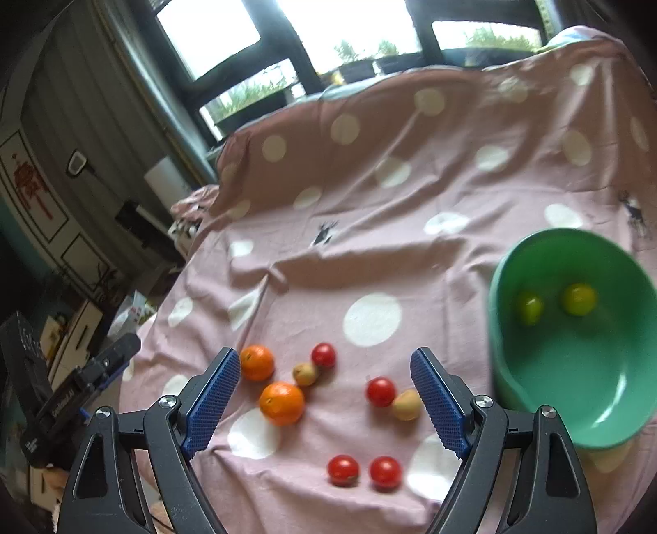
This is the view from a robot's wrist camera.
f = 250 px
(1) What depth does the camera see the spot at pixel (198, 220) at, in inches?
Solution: 27.3
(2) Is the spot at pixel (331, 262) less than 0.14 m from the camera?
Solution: no
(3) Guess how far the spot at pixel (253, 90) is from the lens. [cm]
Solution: 99.0
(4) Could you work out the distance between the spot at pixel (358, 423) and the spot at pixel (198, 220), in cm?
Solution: 71.9
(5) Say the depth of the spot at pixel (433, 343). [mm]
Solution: 231
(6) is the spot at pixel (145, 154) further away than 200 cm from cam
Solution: no
